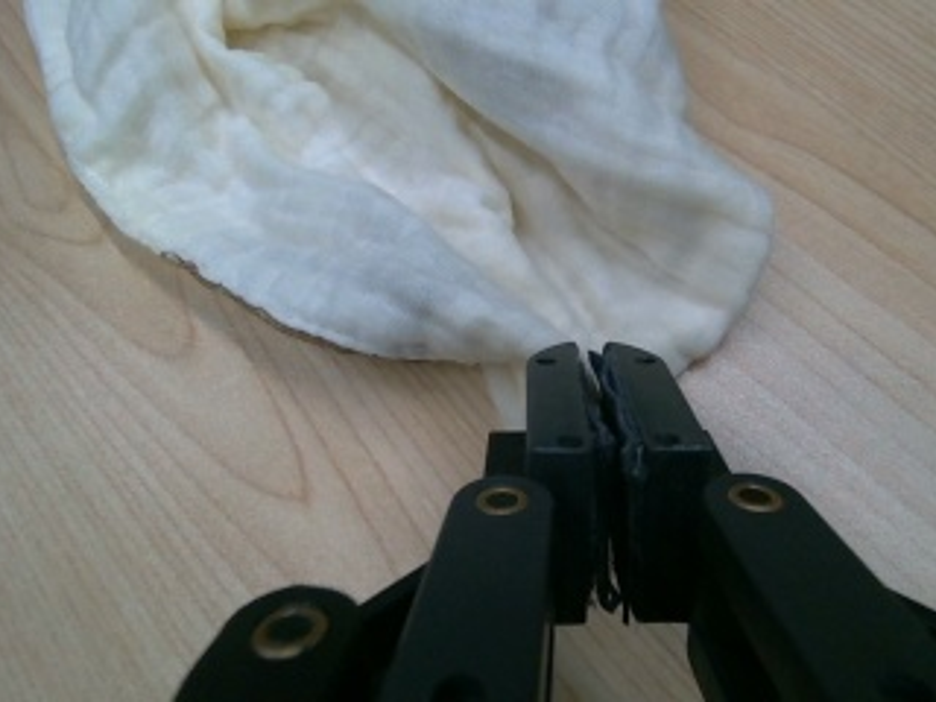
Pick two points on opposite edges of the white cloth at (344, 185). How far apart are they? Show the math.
True span ≈ 13.1 cm
Endpoints: (86, 185), (756, 185)
Span in the image = 756 − 86 = 670 px
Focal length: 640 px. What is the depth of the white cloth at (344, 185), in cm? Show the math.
Distance = focal length × true span / span in the image = 640 × 13.1 / 670 = 12.5 cm
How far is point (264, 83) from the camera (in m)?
0.13
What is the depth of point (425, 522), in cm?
11.1
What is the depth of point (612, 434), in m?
0.08
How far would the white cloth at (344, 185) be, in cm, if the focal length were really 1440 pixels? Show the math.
Distance = focal length × true span / span in the image = 1440 × 13.1 / 670 = 28.2 cm
